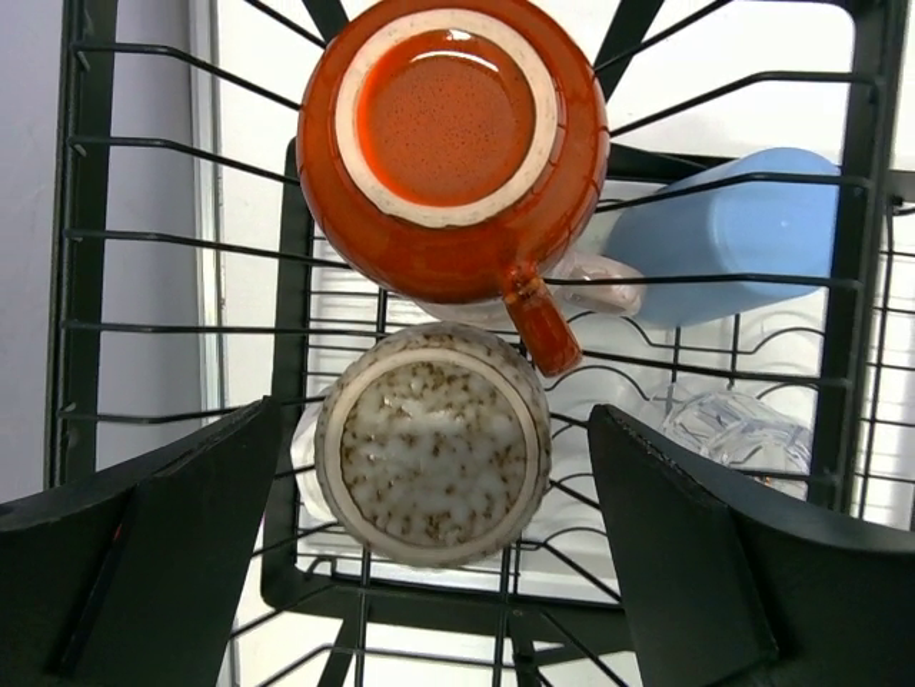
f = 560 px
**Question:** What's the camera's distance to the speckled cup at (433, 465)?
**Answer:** 152mm

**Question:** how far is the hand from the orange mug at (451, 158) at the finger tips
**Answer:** 65mm

